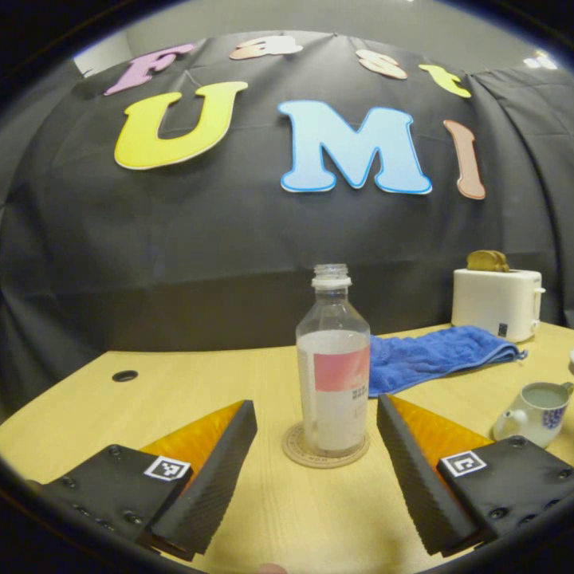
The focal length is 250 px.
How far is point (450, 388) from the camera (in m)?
0.323
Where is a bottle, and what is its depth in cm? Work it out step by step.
Pixel: (332, 333)
Opposite edges: (299, 360), (369, 360)
Apparent span = 369 − 299 = 70 px
Physical span ≈ 5.7 cm
Depth = focal length × physical span ÷ apparent span = 250 × 5.7 ÷ 70 = 20.4 cm
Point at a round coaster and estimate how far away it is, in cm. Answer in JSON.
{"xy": [300, 455], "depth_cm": 21.8}
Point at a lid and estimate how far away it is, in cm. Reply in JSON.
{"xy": [332, 277], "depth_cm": 20.3}
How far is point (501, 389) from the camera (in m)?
0.278
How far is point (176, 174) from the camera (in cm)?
49.0
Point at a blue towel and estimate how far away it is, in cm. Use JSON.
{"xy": [410, 361], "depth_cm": 39.9}
